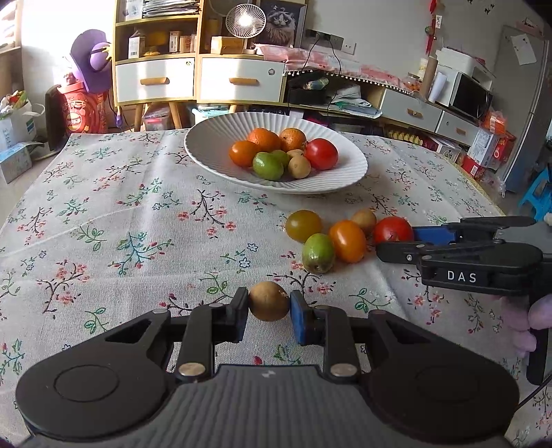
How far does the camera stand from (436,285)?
0.135 metres

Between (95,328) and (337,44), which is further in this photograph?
(337,44)

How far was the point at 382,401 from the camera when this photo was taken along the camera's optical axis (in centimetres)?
4.6

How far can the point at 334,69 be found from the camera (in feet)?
3.206

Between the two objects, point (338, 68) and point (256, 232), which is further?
point (338, 68)

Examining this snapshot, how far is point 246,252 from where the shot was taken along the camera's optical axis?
0.207m

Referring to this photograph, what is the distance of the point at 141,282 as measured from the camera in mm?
170

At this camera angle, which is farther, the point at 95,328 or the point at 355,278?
the point at 355,278

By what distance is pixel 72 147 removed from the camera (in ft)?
1.025

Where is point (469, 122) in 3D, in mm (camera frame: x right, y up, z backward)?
(1377, 778, -1221)

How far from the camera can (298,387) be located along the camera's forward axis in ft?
0.180

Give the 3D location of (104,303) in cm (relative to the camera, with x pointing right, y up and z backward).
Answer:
(-11.7, -4.9, -15.3)

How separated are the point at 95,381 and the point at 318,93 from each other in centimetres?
124.5

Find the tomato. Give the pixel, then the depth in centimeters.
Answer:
(393, 230), 20.8 centimeters

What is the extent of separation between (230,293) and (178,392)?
12.7 cm

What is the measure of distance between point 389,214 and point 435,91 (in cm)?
144.2

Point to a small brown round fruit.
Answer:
[268,301]

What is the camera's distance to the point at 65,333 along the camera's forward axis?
0.127m

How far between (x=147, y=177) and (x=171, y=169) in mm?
30
